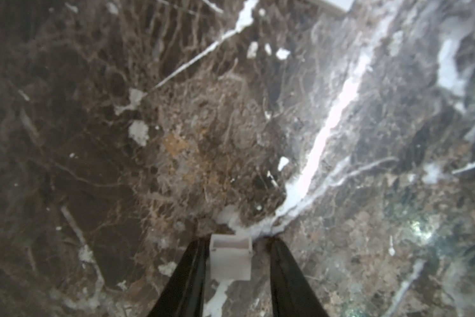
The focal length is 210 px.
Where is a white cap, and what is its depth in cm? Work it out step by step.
Pixel: (230, 258)
Edge pixels: (209, 257), (251, 257)
Size in the image = 251 − 209 = 42 px
Real size ≈ 1.9 cm
Distance = focal length × real size / size in the image = 210 × 1.9 / 42 = 9.5 cm
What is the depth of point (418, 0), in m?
0.07
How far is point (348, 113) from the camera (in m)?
0.08
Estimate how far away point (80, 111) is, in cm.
8.2
